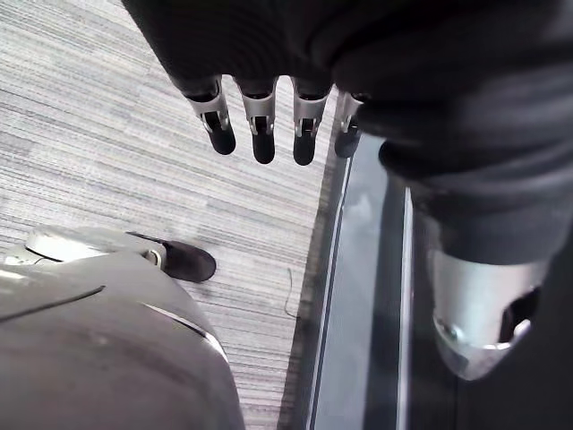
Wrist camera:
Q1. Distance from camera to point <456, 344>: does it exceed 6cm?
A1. yes

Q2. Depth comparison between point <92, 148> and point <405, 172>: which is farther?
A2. point <92, 148>

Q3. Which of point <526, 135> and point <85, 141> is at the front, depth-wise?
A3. point <526, 135>

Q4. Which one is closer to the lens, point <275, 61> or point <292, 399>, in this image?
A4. point <275, 61>

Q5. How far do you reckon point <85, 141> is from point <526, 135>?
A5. about 65.9cm

